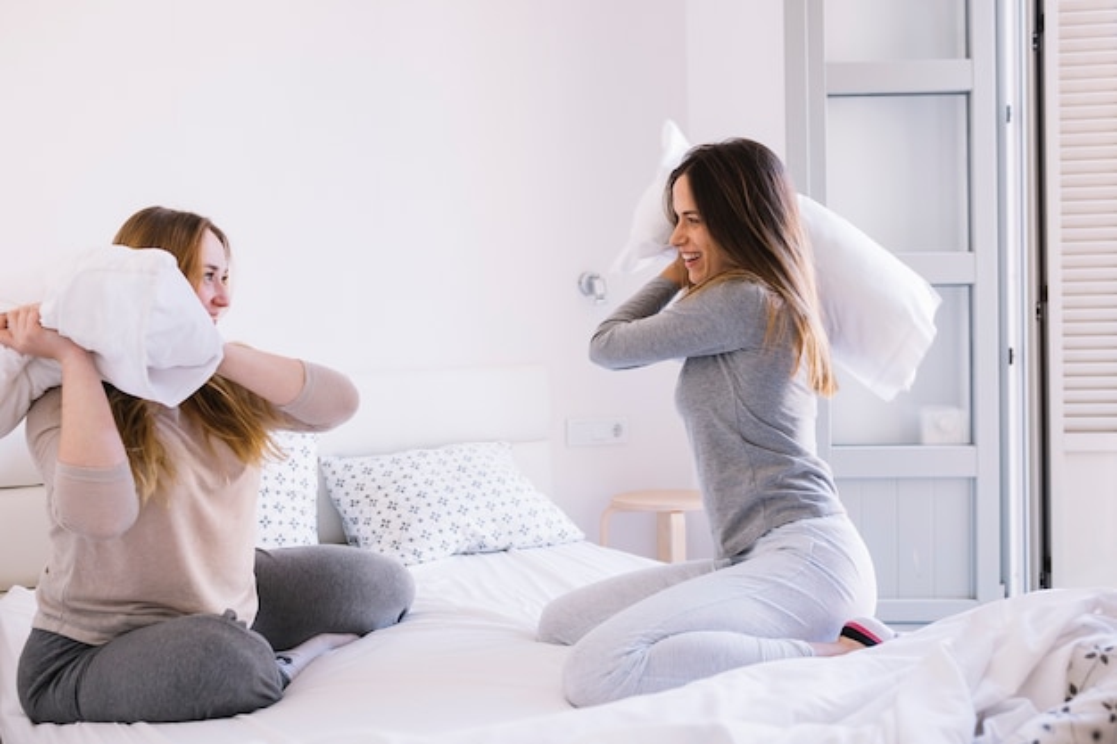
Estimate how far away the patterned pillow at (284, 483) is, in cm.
270.9
